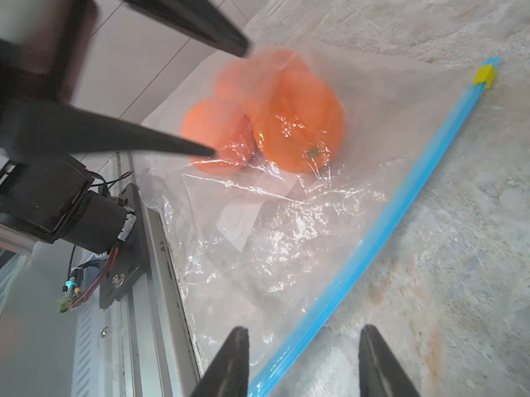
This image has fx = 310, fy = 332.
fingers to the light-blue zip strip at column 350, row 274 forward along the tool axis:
3.3 in
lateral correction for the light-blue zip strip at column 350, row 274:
right
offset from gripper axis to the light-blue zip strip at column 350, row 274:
right 1.2 in and down 2.4 in
